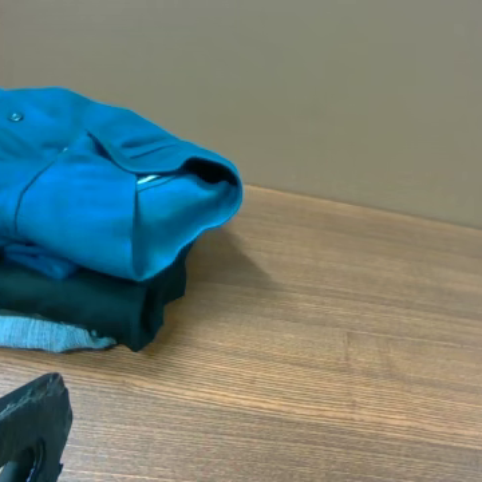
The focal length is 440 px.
How far are the gripper fingertips from the blue garment at x=34, y=173 in cm? Leave out the unit.
29.4
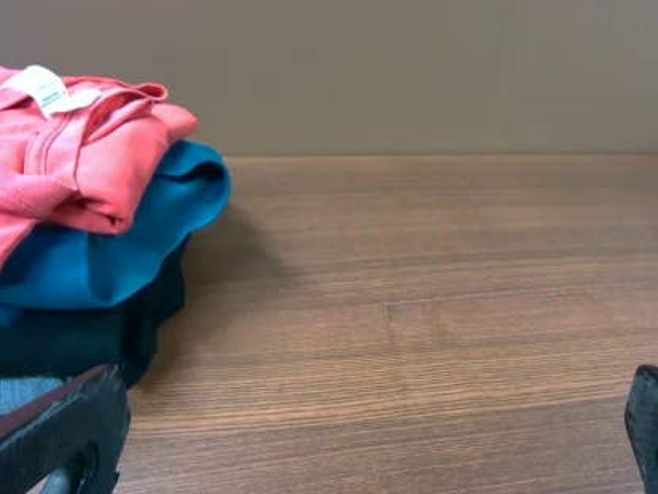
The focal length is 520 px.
How far are the gripper fingertips from the blue garment at x=74, y=270 in cm? Leave out the unit.
23.0
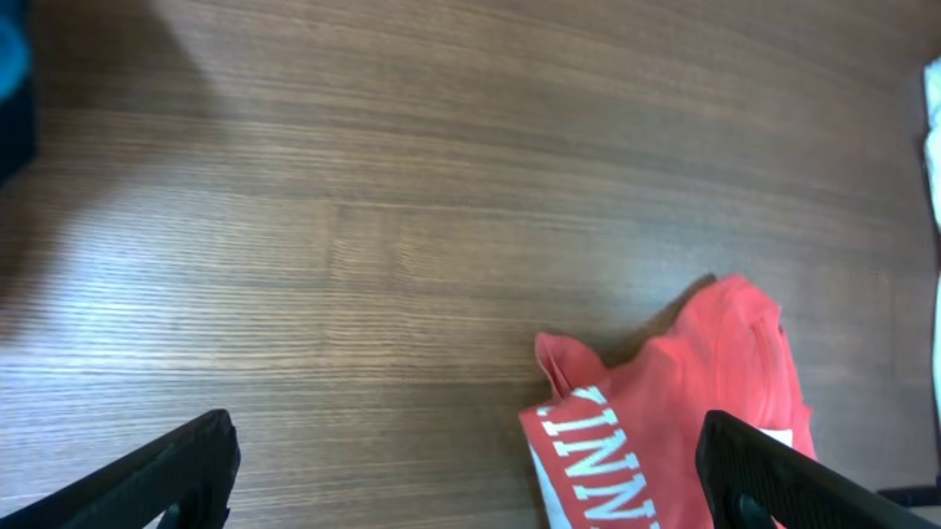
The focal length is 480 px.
How far are the gripper fingertips from the red cloth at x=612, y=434 in cm? Leave out the unit.
20.3
